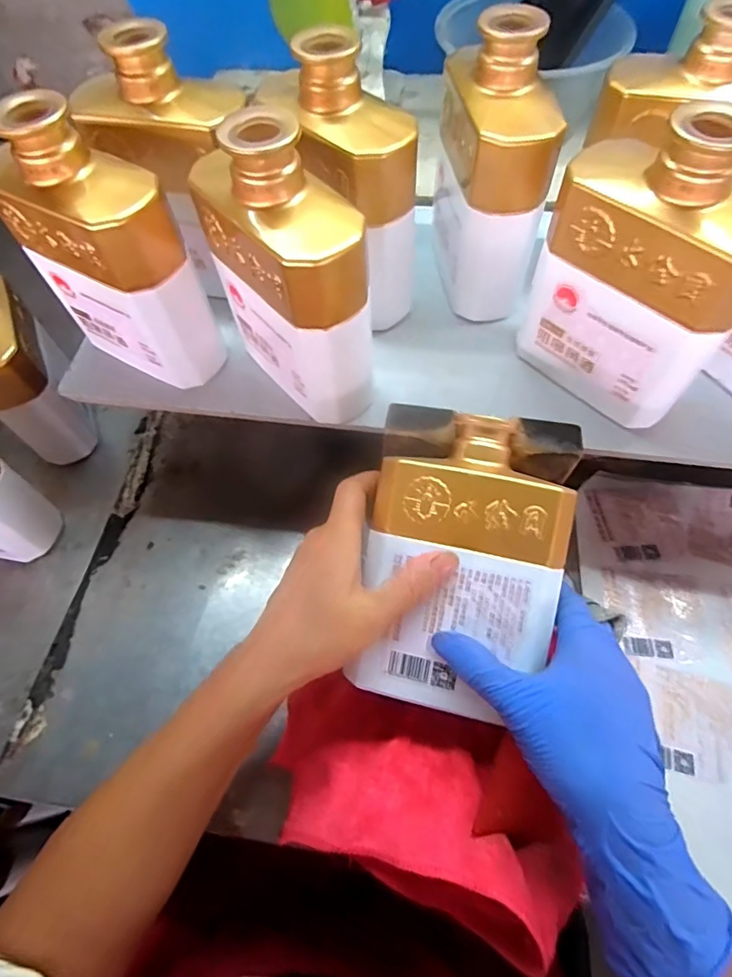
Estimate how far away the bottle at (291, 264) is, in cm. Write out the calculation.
Edges: (243, 108), (353, 421)
True size: about 19.2 cm
Apparent size = sqrt((353 - 243)^2 + (421 - 108)^2) = 332 px
Focal length: about 510 px
Distance = focal length * true size / apparent size = 510 * 19.2 / 332 = 29.5 cm
